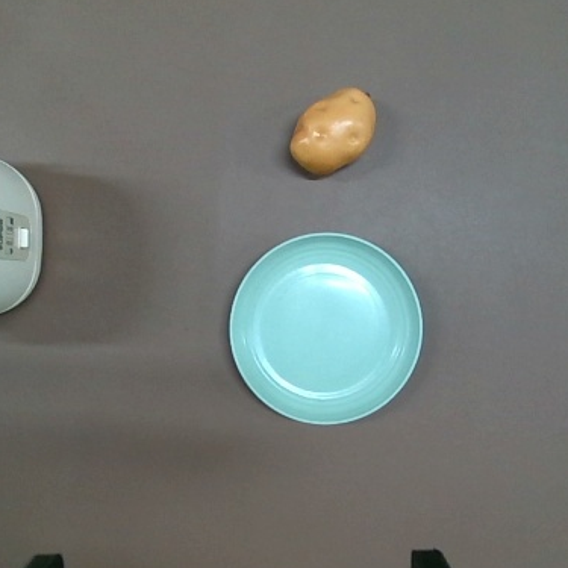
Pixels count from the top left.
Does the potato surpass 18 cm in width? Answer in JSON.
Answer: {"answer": false}
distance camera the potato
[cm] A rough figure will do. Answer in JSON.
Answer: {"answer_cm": 55}
